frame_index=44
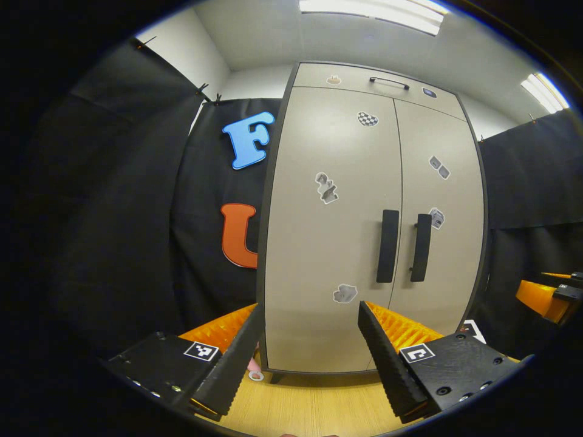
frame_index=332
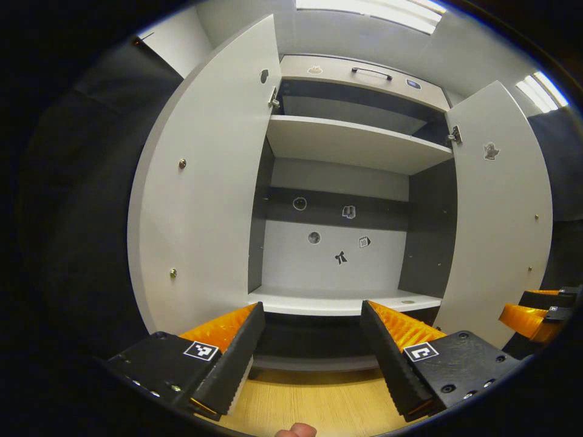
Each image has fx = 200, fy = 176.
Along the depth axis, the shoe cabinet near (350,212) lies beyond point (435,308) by 0.26 metres.
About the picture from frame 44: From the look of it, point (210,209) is 0.74 metres from the camera.
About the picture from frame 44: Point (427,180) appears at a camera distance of 0.30 metres.
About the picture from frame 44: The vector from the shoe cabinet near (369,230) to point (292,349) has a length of 0.31 metres.
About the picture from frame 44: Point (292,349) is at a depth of 0.31 metres.
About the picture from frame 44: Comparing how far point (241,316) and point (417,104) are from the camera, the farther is point (417,104).
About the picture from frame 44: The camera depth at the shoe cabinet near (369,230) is 0.31 metres.
